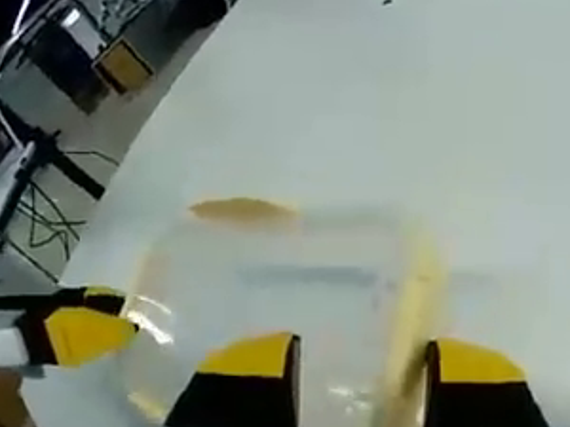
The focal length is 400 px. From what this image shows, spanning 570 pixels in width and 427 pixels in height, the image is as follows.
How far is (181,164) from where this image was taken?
0.476 meters

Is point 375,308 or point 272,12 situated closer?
point 375,308

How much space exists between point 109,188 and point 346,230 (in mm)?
513

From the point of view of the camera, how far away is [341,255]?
0.222 metres

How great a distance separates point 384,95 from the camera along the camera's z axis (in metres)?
0.299

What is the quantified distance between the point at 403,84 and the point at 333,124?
0.218ft

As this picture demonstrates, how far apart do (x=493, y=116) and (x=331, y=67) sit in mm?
200

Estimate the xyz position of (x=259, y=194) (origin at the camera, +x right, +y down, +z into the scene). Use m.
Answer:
(-0.021, -0.015, 0.332)

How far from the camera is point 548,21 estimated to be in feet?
0.731

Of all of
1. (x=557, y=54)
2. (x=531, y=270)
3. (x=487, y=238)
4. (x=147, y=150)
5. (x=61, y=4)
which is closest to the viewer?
(x=531, y=270)

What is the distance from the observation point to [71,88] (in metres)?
4.951

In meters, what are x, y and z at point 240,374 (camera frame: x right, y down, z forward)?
(-0.012, 0.039, 0.091)

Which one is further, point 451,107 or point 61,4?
point 61,4

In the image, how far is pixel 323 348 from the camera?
7.40 inches

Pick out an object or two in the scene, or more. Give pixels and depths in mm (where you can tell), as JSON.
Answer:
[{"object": "yellow latch", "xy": [413, 317]}, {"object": "container", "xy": [297, 308], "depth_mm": 212}]

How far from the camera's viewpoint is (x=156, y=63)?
168.72 inches

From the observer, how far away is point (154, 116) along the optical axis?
0.692 m

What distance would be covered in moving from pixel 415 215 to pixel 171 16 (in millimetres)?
4933
